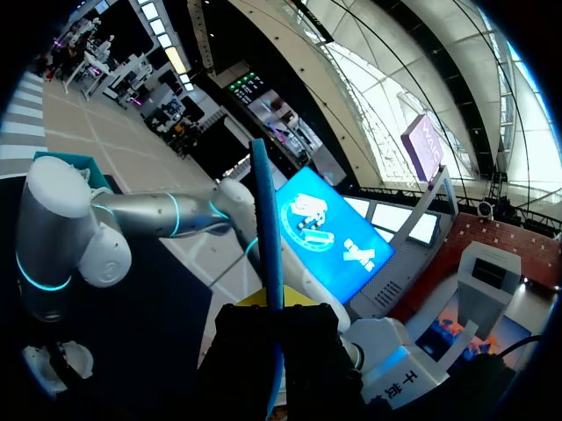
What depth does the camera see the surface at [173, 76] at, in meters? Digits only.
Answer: 4.629
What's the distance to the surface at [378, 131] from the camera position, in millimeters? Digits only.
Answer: 4725
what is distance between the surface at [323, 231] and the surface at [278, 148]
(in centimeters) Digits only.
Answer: 601.8
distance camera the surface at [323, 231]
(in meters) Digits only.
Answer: 1.413
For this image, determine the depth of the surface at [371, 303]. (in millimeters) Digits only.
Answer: 2263
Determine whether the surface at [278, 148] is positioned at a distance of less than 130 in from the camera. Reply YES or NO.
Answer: NO.
